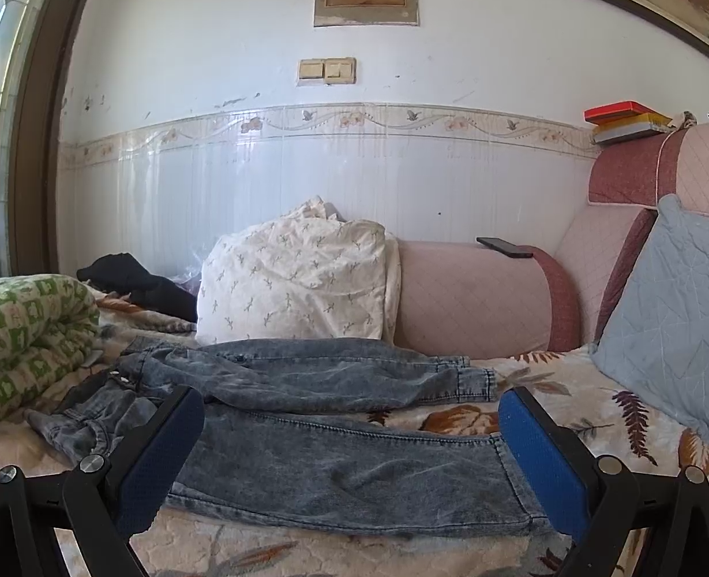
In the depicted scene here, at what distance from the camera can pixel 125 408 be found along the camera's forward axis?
0.367 m

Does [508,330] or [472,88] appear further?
[472,88]

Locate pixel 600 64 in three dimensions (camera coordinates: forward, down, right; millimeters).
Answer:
(804, -757, 843)

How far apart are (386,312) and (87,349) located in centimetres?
58.6

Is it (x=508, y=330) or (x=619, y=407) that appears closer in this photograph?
(x=619, y=407)

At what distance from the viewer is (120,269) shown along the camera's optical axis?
796mm

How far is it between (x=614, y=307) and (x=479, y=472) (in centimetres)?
57.9

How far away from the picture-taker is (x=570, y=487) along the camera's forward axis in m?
0.062

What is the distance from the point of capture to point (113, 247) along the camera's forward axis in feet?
3.449

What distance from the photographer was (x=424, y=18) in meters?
0.839

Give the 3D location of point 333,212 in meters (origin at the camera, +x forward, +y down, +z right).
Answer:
(0.943, -0.204, -0.057)

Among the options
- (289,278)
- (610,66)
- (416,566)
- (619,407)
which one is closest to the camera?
(416,566)

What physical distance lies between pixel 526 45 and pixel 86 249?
1.706 metres

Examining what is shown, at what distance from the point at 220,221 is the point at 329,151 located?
0.387 metres

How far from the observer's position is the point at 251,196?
0.983 m

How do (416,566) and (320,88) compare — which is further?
(320,88)

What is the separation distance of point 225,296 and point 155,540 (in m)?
0.486

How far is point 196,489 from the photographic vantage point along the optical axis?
11.24 inches

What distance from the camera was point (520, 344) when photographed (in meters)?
0.685

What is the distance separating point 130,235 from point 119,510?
1.241m

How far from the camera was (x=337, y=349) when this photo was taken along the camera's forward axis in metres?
0.587

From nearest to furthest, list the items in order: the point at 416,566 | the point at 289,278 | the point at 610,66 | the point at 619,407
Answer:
the point at 416,566 → the point at 619,407 → the point at 289,278 → the point at 610,66

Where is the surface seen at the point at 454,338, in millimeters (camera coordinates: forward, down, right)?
(691, 101, 201)
